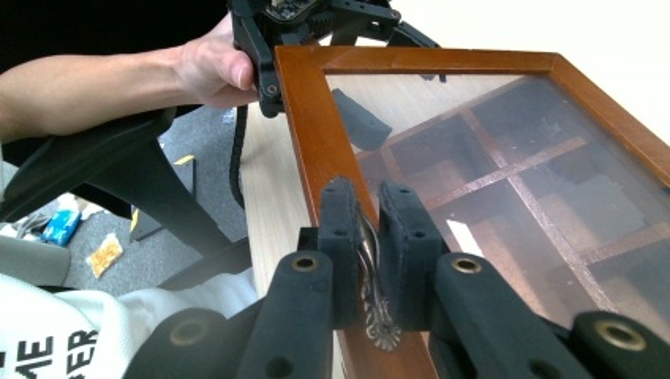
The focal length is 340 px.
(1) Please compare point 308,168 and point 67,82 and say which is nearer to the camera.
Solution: Point 308,168
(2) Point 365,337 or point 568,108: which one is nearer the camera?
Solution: Point 365,337
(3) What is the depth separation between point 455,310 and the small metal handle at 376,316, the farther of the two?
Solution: 2.7 centimeters
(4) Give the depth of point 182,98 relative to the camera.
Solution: 31.1 centimeters
